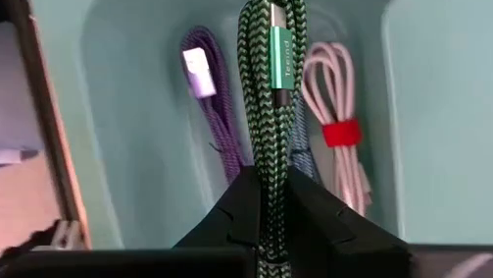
* **closest between pixel 434,139 and pixel 405,259:** pixel 405,259
* **measured depth of pixel 170,188:** 234 millimeters
* **camera depth of pixel 163,166:** 227 millimeters
* **pixel 371,191 camera range:** 206 millimeters
* **camera depth of pixel 323,208:** 75 millimeters
